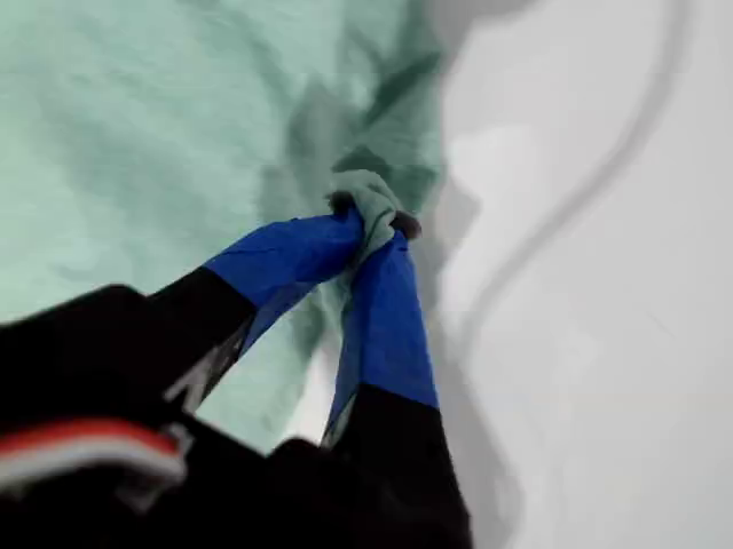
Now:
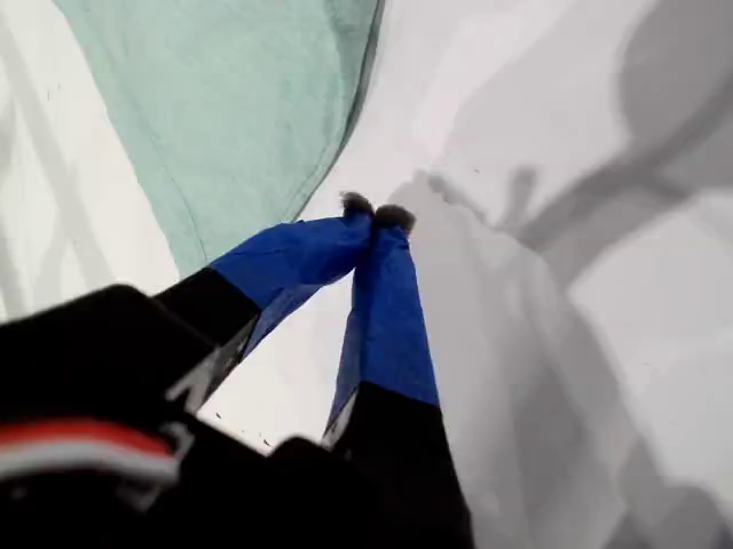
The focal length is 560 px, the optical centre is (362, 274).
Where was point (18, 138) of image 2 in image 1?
out of view
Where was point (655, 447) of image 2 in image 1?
out of view
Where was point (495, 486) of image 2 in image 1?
out of view
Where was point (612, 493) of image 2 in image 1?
out of view
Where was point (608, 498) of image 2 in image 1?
out of view
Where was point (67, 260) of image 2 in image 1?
out of view
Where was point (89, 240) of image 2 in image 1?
out of view
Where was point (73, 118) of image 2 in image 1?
out of view
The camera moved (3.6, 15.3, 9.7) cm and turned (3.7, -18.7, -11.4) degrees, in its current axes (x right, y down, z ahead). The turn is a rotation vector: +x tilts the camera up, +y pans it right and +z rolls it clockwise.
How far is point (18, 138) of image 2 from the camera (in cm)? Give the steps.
Same point in image 1: out of view, so can't triangulate
Depth by eye ~ 50.7 cm
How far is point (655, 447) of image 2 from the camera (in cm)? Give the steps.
Same point in image 1: out of view, so can't triangulate
Depth by eye ~ 17.9 cm
